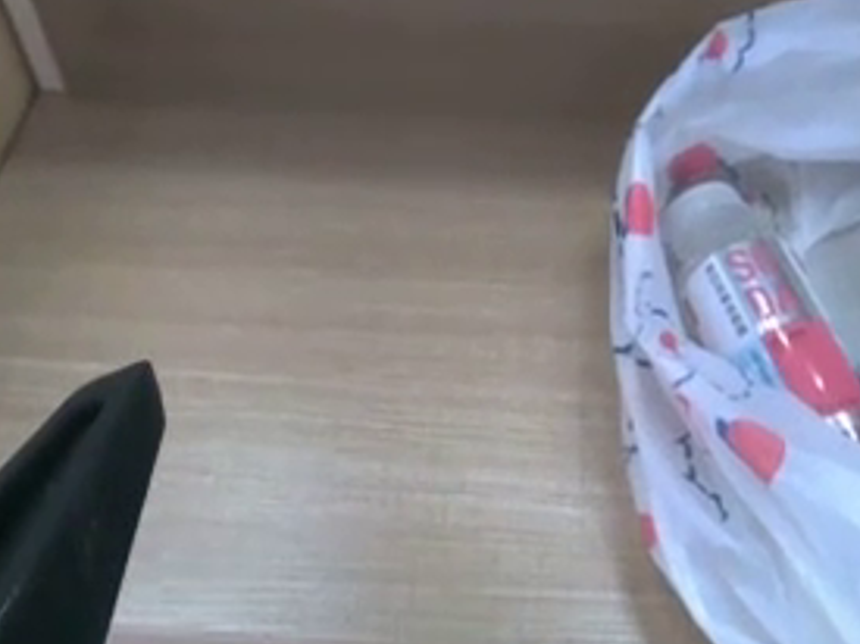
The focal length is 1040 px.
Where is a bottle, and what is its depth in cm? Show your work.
Pixel: (755, 317)
Edges: (727, 355), (814, 305)
Size in the image = sqrt((814 - 727)^2 + (355 - 305)^2) = 100 px
True size: about 4.3 cm
Distance from the camera = focal length * true size / size in the image = 1040 * 4.3 / 100 = 44.7 cm
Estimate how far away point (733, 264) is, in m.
0.47
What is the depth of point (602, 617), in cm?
42.2
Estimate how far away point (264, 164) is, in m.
0.57
